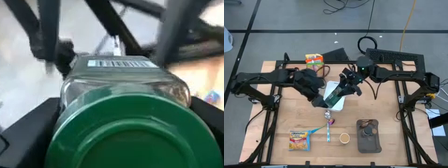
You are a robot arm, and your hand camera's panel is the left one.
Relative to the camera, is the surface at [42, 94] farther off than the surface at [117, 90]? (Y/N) Y
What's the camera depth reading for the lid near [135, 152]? 71 mm
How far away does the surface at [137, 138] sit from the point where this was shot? 71 mm
